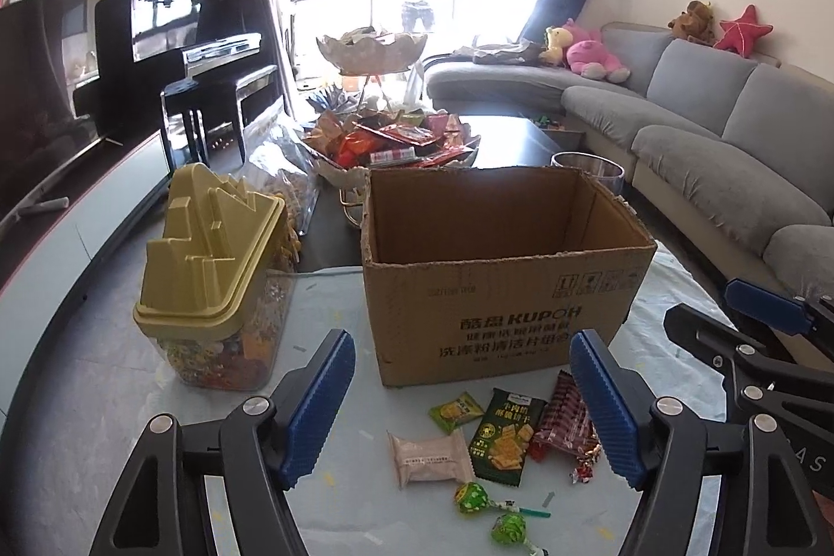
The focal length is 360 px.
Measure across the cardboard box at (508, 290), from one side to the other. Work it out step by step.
True size ≈ 20.6 cm
Opposite edges: (507, 168), (510, 373)
Apparent size = √((510 − 507)² + (373 − 168)²) = 205 px
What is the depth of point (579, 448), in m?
0.249
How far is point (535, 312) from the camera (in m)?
0.282
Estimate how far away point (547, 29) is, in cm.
229.0
